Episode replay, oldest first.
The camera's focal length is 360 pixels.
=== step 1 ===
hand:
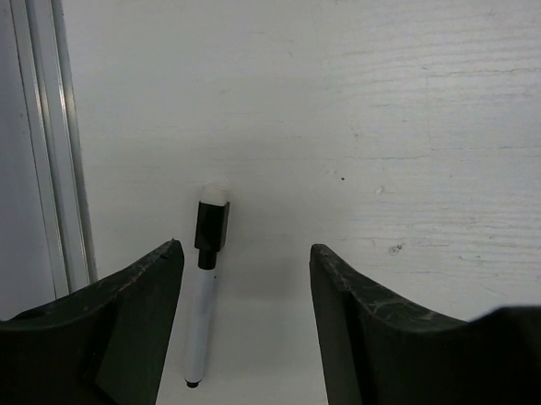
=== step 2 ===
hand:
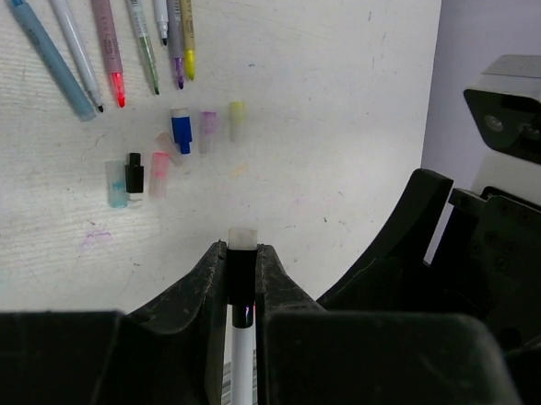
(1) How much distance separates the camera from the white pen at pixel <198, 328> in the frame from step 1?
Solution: 18.6 cm
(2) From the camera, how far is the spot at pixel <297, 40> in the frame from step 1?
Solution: 15.9 cm
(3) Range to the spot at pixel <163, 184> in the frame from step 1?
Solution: 17.8 cm
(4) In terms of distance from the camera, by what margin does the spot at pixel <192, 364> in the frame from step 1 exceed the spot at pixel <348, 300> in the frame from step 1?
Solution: 10.2 cm
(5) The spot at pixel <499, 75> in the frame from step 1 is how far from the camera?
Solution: 15.3 cm
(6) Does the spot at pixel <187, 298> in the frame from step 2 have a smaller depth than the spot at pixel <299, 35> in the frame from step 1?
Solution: Yes
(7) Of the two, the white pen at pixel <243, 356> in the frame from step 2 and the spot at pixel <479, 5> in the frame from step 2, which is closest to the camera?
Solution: The white pen at pixel <243, 356> in the frame from step 2
